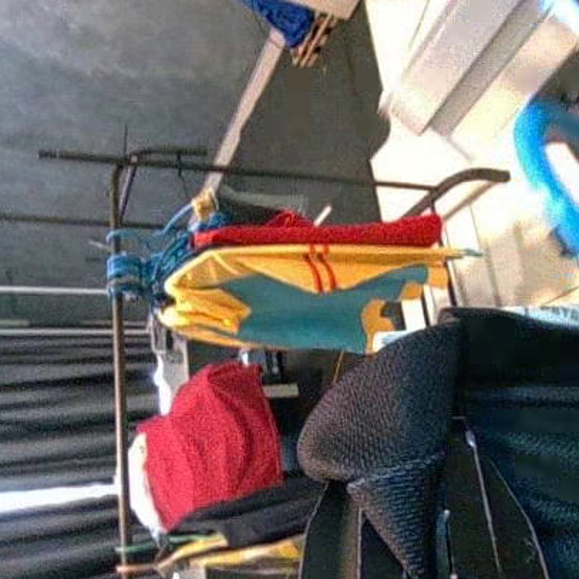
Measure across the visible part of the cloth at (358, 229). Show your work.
Actual size ≈ 39.5 cm
Edge pixels: (212, 231), (440, 228)
Apparent size = √((440 - 212)² + (231 - 228)²) = 228 px
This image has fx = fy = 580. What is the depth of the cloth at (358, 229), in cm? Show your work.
Depth = focal length × actual size / apparent size = 580 × 39.5 / 228 = 100.5 cm
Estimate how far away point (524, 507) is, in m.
0.096
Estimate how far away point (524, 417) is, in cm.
10.4
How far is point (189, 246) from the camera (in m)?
0.951
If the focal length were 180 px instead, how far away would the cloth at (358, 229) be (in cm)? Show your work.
Depth = focal length × actual size / apparent size = 180 × 39.5 / 228 = 31.2 cm
